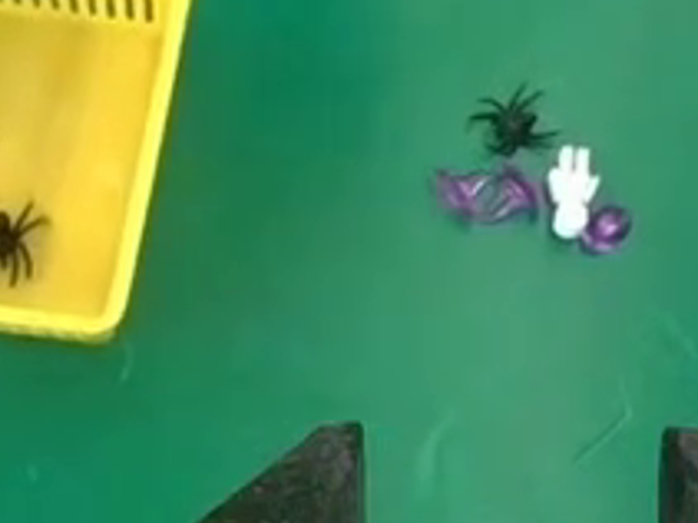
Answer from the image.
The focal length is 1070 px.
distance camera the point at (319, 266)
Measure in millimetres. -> 390
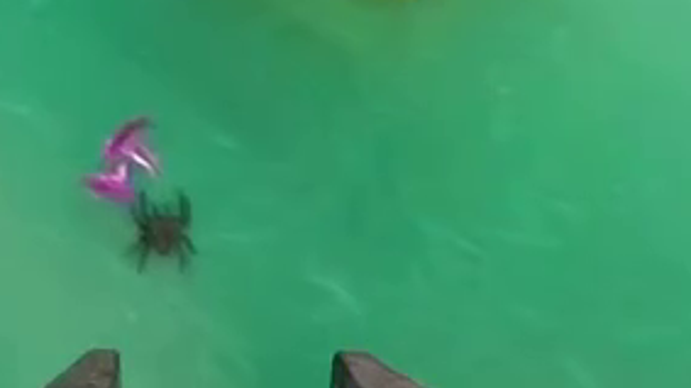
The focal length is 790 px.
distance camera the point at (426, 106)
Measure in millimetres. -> 314
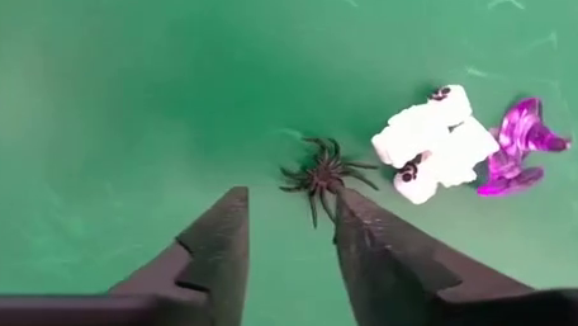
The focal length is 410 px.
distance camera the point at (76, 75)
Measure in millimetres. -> 132
